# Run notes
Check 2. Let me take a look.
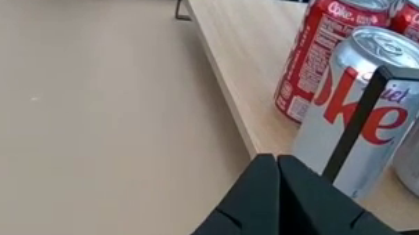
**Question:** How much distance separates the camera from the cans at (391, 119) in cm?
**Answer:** 27.1

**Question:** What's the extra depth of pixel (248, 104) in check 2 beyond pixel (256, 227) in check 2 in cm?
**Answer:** 34.4

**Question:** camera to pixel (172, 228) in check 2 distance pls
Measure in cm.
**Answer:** 33.7

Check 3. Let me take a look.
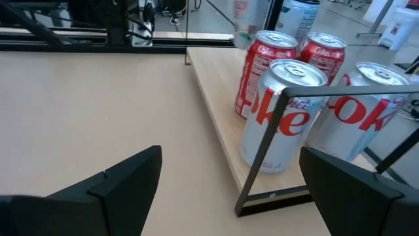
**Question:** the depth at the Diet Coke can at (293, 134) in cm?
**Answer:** 21.0

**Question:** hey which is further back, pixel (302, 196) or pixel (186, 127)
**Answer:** pixel (186, 127)

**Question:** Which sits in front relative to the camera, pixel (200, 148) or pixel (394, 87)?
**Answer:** pixel (394, 87)

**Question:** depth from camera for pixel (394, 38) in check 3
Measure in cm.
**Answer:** 330.6

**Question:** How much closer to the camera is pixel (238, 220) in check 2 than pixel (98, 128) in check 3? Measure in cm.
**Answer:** 27.0

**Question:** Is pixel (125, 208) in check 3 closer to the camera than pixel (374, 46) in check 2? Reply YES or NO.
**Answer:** YES

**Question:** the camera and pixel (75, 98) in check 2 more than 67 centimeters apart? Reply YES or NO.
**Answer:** NO

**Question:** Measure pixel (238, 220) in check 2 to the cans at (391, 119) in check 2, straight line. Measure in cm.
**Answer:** 22.8

